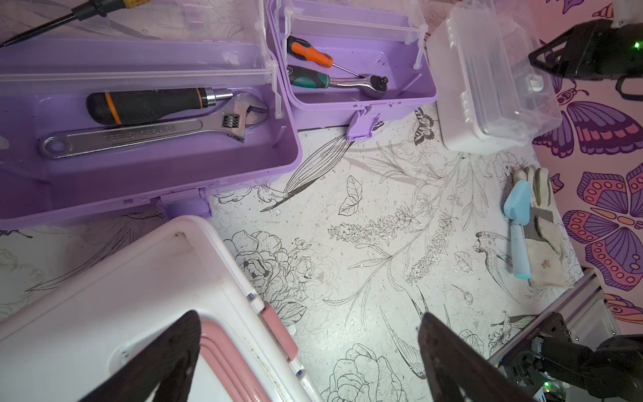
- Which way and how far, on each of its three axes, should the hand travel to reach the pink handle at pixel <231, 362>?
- left by 55mm, then down by 78mm, then forward by 28mm
